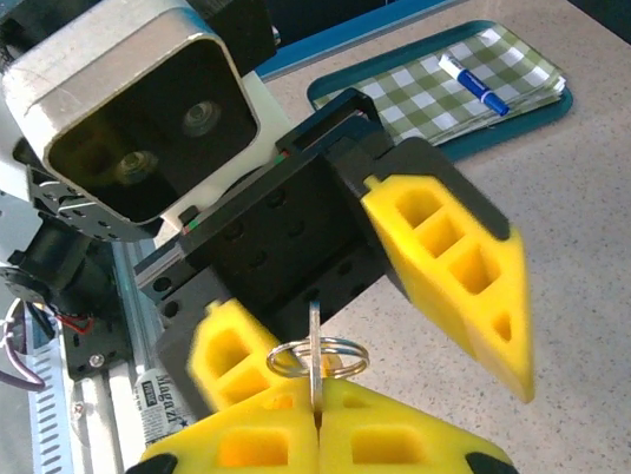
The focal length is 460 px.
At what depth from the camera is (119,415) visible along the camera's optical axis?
471 millimetres

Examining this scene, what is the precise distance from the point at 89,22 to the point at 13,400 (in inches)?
21.45

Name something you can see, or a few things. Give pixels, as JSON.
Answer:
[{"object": "ring", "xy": [275, 359]}, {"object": "thin blade", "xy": [315, 340]}]

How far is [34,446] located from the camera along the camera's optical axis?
1.529ft

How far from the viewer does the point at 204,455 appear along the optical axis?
0.211 ft

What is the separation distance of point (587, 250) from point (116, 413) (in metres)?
0.523

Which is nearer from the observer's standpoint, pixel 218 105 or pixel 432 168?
pixel 218 105

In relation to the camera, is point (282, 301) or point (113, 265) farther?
point (113, 265)

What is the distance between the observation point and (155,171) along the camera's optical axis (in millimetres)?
108

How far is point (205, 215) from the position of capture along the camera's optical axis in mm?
145

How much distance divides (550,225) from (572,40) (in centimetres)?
32.6

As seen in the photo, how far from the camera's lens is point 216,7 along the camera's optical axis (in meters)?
0.094

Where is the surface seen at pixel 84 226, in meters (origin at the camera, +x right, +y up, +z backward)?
(-0.129, 0.006, -0.256)

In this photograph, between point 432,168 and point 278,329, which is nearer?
point 432,168

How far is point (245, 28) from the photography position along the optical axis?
10.1 centimetres

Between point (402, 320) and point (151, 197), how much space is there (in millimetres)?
401

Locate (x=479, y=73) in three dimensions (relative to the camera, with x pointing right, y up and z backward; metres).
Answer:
(0.228, 0.227, -0.637)

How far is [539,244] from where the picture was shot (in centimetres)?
50.4
